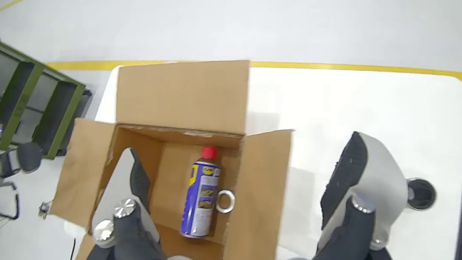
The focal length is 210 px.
What length does the spray can located at (203, 183) have?
A) 12.9 centimetres B) 19.2 centimetres
B)
Quick check: width of the spray can located at (203, 183)?
A) 25.2 centimetres B) 49.5 centimetres C) 6.5 centimetres D) 12.8 centimetres
C)
In this picture, how far from the camera is the box located at (172, 110)?
A) 37.5 centimetres B) 24.4 centimetres
A)
I want to know how far the spray can located at (203, 183) is from the camera.
A) 44.0 centimetres B) 24.0 centimetres C) 81.0 centimetres D) 13.0 centimetres
A)
